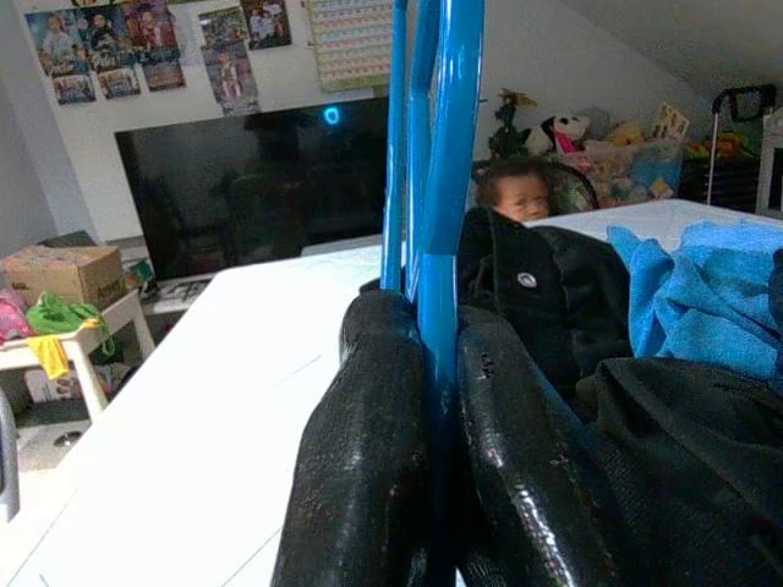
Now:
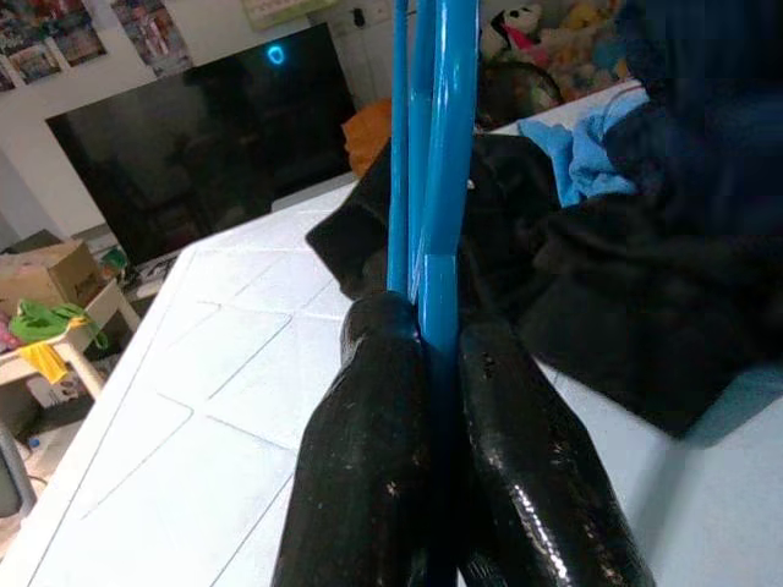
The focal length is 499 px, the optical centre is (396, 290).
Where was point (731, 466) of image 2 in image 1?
hidden
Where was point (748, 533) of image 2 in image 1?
out of view
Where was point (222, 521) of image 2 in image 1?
[220, 527]
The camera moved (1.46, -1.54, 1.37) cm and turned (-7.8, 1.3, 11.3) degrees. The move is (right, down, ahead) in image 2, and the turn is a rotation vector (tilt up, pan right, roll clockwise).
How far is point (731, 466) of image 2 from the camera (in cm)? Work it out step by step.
Match in image 1: hidden, so can't triangulate
Depth ≈ 17.5 cm
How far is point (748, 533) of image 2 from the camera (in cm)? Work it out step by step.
Match in image 1: out of view, so can't triangulate
Depth ≈ 15.3 cm
